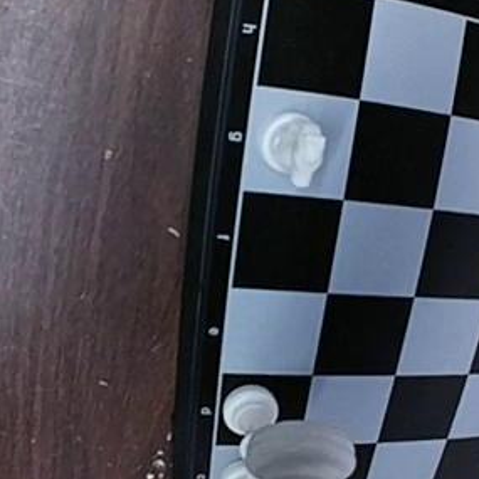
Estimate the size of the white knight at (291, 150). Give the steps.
Actual size ≈ 1.9 cm
Edges: (276, 172), (314, 121)
Size in the image = √((314 - 276)² + (172 - 121)²) = 64 px
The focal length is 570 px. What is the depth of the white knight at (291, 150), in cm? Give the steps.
Distance = focal length · actual size / size in the image = 570 · 1.9 / 64 = 16.9 cm
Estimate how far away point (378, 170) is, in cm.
17.6
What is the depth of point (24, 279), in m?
0.181
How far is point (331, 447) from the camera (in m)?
0.099
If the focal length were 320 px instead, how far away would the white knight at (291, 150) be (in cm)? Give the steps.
Distance = focal length · actual size / size in the image = 320 · 1.9 / 64 = 9.5 cm
